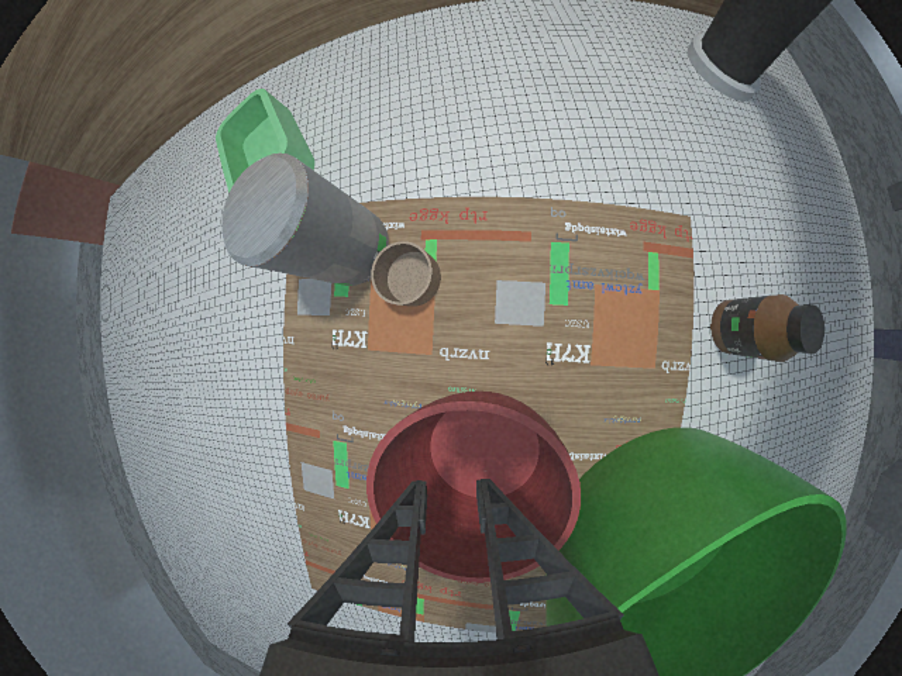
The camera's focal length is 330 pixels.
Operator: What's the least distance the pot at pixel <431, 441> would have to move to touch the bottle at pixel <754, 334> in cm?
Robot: approximately 15.2 centimetres
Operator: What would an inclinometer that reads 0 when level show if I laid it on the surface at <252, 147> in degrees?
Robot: approximately 0°
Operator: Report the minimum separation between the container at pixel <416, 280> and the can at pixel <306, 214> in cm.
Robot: approximately 0.4 centimetres
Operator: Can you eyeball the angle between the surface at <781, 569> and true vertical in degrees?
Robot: approximately 1°
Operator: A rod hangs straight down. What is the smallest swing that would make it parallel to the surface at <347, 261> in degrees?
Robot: approximately 0°
